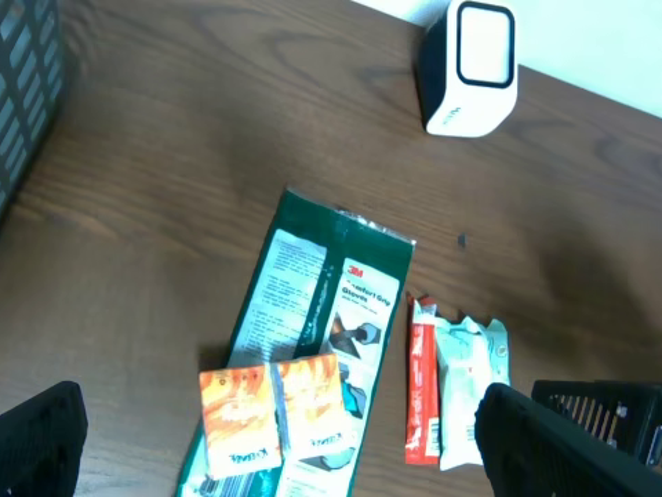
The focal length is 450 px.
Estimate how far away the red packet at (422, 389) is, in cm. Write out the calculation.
Real span ≈ 14.7 cm
Edges: (422, 298), (422, 464)
Apparent span = 464 - 298 = 166 px
Distance = focal length · real span / apparent span = 450 · 14.7 / 166 = 39.8 cm
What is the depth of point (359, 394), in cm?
38.9
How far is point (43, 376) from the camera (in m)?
0.341
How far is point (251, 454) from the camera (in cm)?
32.7
